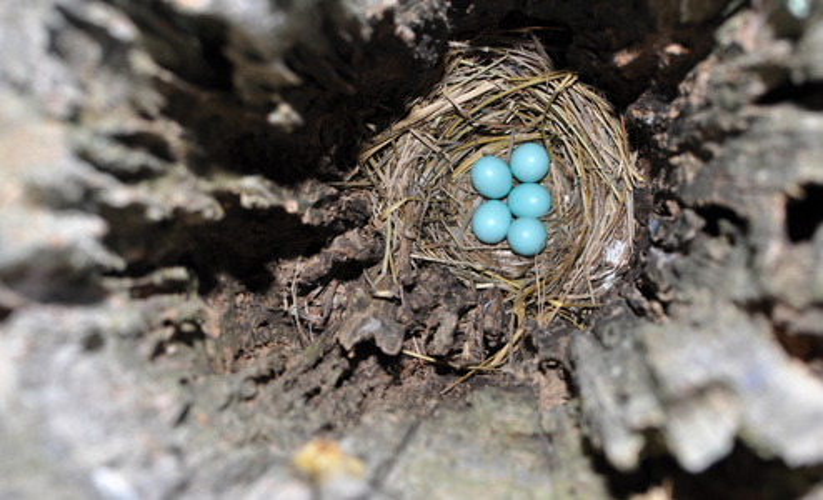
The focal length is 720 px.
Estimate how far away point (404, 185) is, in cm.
33.5
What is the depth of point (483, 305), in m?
0.328
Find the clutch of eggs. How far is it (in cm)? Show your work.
Pixel: (517, 202)
Edges: (512, 249), (518, 145)
Apparent size = √((518 − 512)² + (249 − 145)²) = 104 px
Real size ≈ 5.0 cm
Depth = focal length × real size / apparent size = 720 × 5.0 / 104 = 34.6 cm
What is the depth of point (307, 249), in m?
0.299
